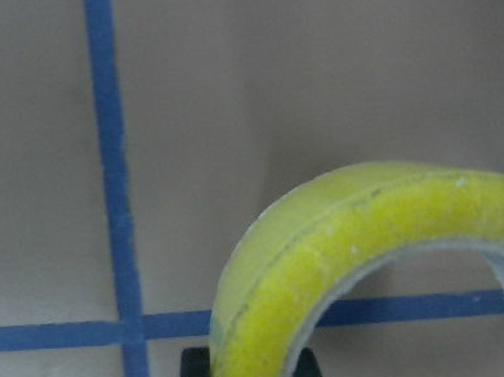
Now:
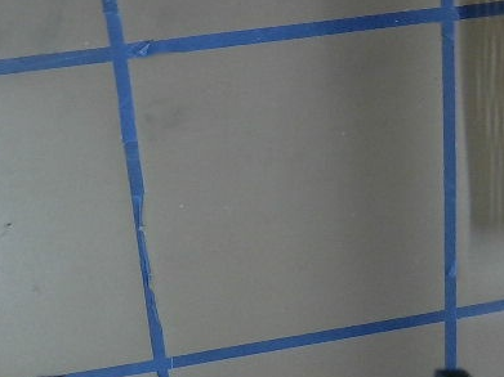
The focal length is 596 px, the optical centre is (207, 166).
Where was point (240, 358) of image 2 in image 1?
out of view
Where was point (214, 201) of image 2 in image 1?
out of view
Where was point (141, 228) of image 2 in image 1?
out of view
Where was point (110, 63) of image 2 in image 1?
out of view
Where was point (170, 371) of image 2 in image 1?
out of view
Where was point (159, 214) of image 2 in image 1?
out of view
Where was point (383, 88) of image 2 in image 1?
out of view
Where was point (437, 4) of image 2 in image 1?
out of view
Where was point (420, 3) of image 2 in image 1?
out of view
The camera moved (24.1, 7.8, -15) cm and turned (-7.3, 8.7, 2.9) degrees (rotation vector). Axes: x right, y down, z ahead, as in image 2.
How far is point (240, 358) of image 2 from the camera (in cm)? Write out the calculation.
Same point in image 1: out of view, so can't triangulate
Estimated depth ~ 47.4 cm
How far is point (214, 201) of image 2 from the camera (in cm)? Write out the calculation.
Same point in image 1: out of view, so can't triangulate
Estimated depth ~ 44.1 cm
